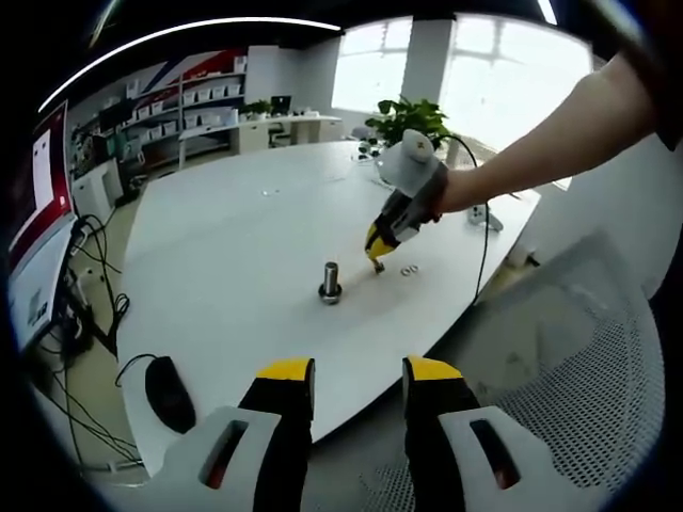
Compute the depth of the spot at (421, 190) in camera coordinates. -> Around 10.4 inches.
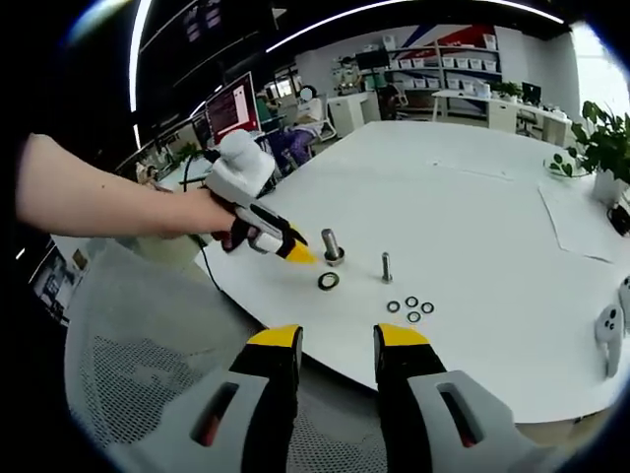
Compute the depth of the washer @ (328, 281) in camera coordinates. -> Around 13.3 inches.
